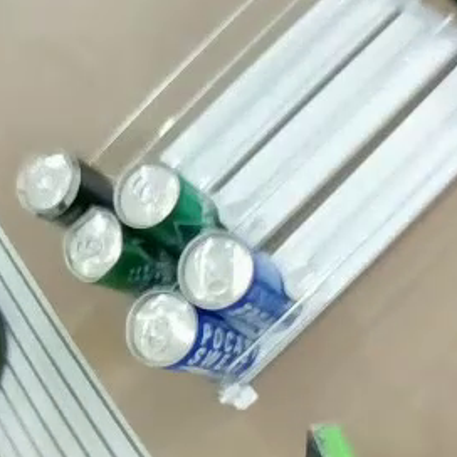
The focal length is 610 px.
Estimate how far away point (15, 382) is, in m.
0.802
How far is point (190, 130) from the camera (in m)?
0.575
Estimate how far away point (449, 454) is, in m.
0.436
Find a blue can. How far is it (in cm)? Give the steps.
Pixel: (231, 279)
Edges: (218, 313), (254, 250)
Size in the image = sqrt((254 - 218)^2 + (313 - 250)^2) = 73 px
Physical size ≈ 4.6 cm
Depth = focal length * physical size / size in the image = 610 * 4.6 / 73 = 38.4 cm
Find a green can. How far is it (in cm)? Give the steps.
Pixel: (155, 200)
Edges: (146, 234), (186, 181)
Size in the image = sqrt((186 - 146)^2 + (234 - 181)^2) = 66 px
Physical size ≈ 4.5 cm
Depth = focal length * physical size / size in the image = 610 * 4.5 / 66 = 41.6 cm
